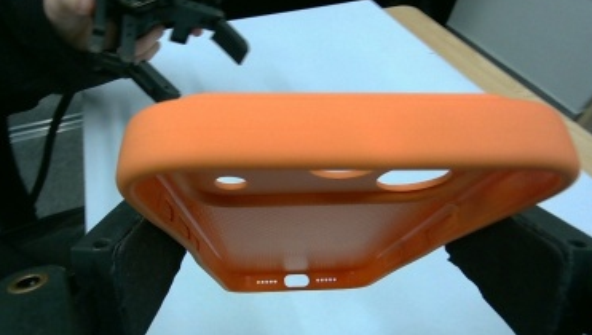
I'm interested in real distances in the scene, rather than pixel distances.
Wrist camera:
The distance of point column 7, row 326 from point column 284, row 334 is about 23.3 cm.
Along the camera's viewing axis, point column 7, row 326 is 4.9 cm out.
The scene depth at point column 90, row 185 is 33.6 cm.
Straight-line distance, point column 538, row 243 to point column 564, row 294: 1.0 cm.
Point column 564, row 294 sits 6.6 cm from the camera.
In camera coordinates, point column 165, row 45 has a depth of 51.2 cm.
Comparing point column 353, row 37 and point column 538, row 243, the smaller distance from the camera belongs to point column 538, row 243.
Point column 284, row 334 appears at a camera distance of 25.6 cm.
